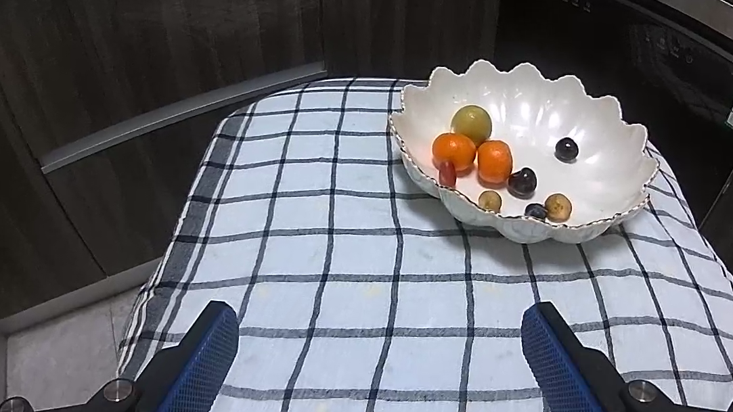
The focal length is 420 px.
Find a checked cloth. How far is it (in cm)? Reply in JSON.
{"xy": [384, 311], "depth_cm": 32.4}
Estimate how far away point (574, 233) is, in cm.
31.6
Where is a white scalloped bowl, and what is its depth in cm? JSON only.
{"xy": [595, 141], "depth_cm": 45.2}
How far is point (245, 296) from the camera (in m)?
0.33
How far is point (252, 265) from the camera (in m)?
0.35
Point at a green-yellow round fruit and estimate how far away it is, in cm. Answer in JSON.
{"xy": [470, 122], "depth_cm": 44.9}
